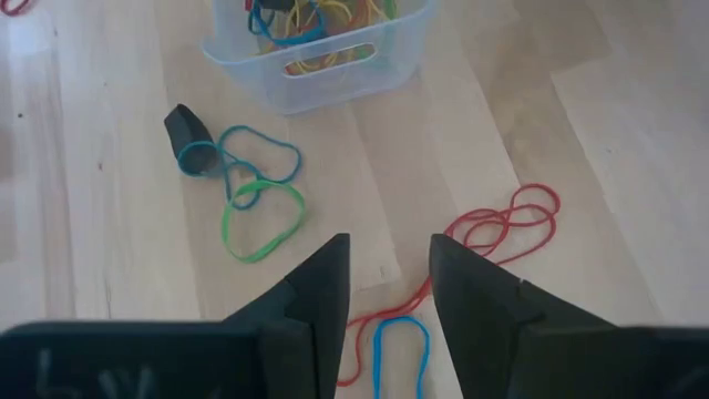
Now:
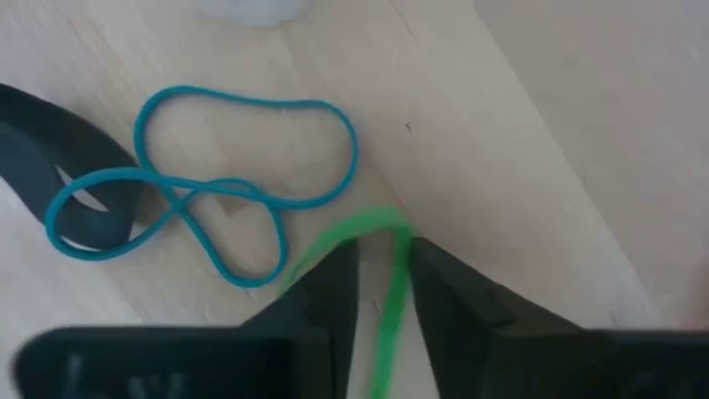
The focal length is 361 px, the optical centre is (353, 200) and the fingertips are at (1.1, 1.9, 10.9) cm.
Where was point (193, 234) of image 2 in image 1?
[224, 181]
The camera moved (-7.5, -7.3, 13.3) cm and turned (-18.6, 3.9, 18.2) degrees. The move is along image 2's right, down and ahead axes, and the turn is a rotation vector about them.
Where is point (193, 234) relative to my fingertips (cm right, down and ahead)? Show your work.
In image 1: (224, 181)
Lens distortion: small
Without the rotation = (224, 181) rotated by (18.6, -3.9, -18.2) degrees = (169, 108)
Shift in y = 108 - 234 = -126 px
Pixels from centre = 108 - 200 = -92 px
Depth = (focal length * move down - pixels from centre * move ahead) / shift = (361 * (-7.3) - (-92) * 13.3) / (-126) = (-2635.3 - (-1223.6)) / (-126) = -1411.7 / (-126) = 11.2 cm
Right of the camera = (x - centre x) * depth / focal length = (193 - 353) * 11.2 / 361 = -5.0 cm
Down from the camera = (y - centre y) * depth / focal length = (234 - 200) * 11.2 / 361 = 1.1 cm
Offset = (right, down, depth) - fingertips = (-5.0, 1.1, 11.2) - (1.1, 1.9, 10.9) = (-6.1, -0.8, 0.3) cm
If I closed now, would that point be between the fingertips? no
